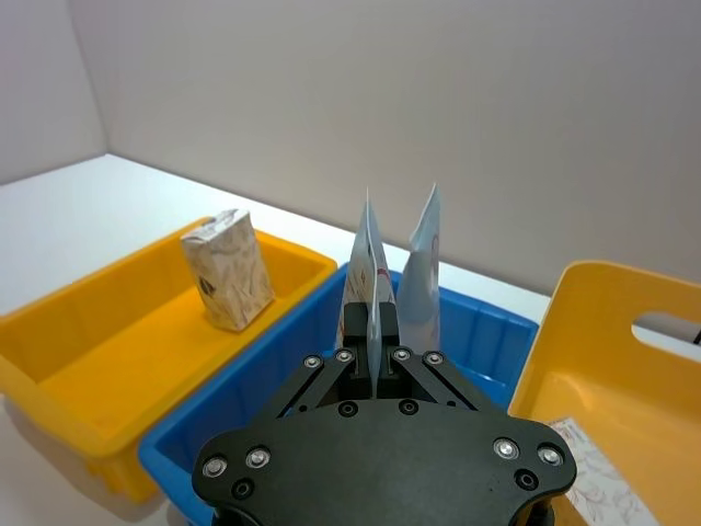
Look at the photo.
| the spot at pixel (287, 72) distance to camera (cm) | 49.0 |
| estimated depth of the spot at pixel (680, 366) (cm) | 29.9 |
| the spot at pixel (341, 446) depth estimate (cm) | 10.7 |
